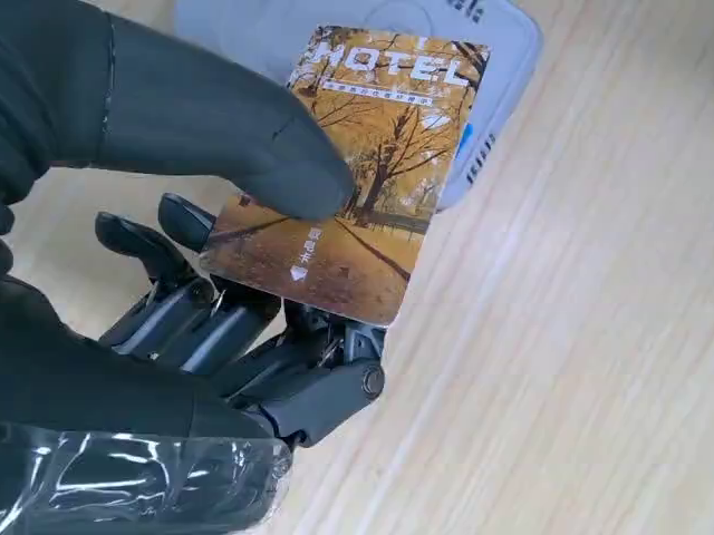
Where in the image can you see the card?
(360, 168)

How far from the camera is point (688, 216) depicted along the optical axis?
0.683 ft

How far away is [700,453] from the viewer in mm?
201

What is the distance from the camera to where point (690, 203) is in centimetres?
20.9

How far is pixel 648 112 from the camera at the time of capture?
20.8cm

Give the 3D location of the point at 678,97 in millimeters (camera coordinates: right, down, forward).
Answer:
(139, -74, 211)

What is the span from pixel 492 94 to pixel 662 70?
3.81 inches

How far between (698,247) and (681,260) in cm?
1.1

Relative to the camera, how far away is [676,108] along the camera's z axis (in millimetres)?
211

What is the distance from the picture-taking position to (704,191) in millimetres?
210

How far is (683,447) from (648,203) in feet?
0.334

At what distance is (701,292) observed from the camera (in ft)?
0.677

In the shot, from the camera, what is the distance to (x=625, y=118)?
0.206 metres

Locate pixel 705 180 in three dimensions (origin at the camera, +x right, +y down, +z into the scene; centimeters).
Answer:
(15.0, -3.8, 21.1)

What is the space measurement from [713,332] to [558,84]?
124mm
